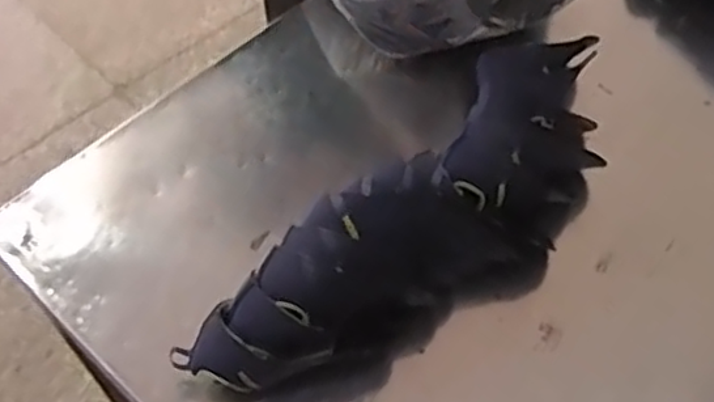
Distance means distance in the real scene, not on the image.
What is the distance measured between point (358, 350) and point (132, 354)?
22.5 cm

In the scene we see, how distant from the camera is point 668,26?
1.12 metres

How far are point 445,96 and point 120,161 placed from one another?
0.39 metres

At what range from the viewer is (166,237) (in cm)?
85.0

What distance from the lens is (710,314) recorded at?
2.605 ft

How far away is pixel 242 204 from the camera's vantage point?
0.88 meters

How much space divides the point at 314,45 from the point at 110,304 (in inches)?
15.79

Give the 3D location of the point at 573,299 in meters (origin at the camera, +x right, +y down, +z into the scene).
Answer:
(0.224, 0.101, 0.813)

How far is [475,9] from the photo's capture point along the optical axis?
90.7cm

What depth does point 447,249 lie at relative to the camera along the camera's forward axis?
2.468 feet

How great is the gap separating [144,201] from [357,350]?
0.29 meters

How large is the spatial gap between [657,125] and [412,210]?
392mm

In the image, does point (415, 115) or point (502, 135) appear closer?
point (502, 135)

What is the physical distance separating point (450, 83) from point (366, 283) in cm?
38.1

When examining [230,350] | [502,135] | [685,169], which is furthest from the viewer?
[685,169]

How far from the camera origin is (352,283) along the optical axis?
2.333 feet

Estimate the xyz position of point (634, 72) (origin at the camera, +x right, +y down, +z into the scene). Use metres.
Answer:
(0.351, -0.161, 0.998)

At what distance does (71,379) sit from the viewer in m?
1.52

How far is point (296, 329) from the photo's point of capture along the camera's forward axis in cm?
70.2

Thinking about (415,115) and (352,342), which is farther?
(415,115)

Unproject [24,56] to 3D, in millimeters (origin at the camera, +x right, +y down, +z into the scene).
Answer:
(-745, -322, 1893)

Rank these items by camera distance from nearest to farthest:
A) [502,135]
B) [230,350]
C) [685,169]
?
[230,350] < [502,135] < [685,169]
